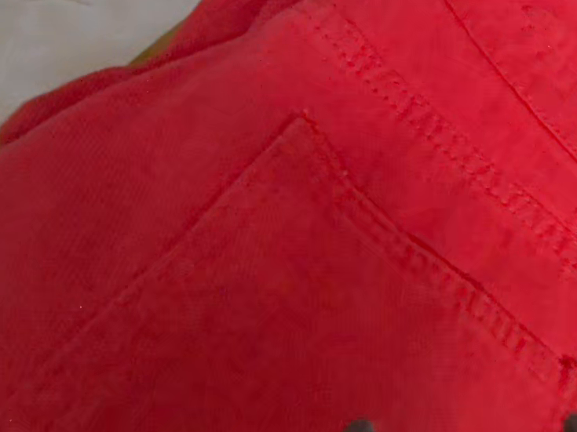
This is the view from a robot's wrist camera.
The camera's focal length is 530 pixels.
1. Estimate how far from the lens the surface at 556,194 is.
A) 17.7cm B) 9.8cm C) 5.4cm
A)
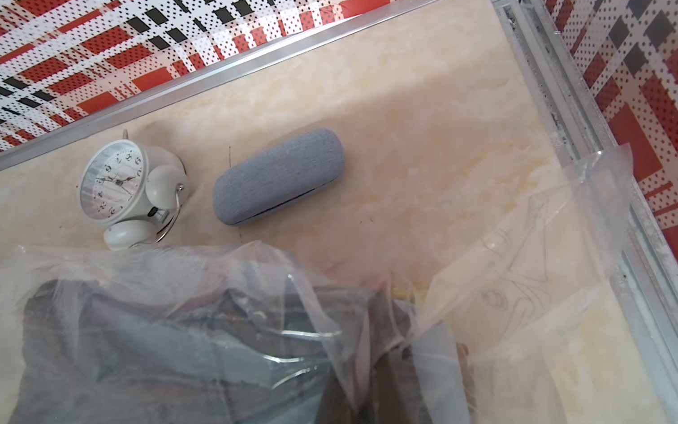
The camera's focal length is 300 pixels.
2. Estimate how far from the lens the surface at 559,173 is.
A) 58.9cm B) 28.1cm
B)
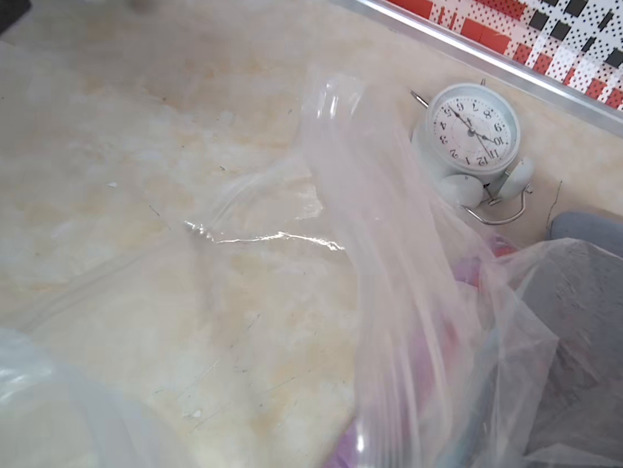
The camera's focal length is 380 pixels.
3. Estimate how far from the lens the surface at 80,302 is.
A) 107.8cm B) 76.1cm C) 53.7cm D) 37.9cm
D)
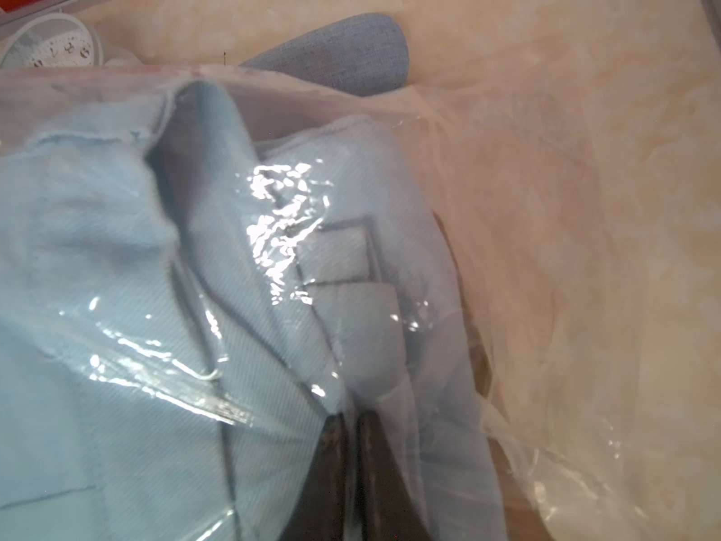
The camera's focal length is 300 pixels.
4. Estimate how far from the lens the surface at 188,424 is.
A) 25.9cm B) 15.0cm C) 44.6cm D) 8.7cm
D)
